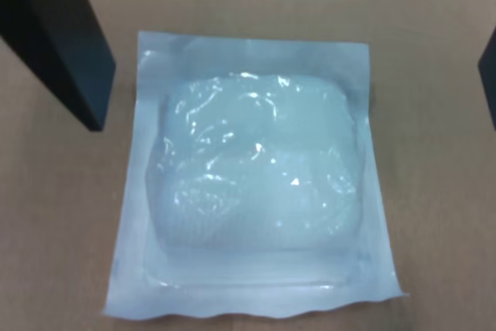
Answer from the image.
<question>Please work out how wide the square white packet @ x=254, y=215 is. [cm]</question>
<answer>That'd be about 7.2 cm.</answer>
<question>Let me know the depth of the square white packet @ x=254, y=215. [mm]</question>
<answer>The depth is 120 mm.</answer>
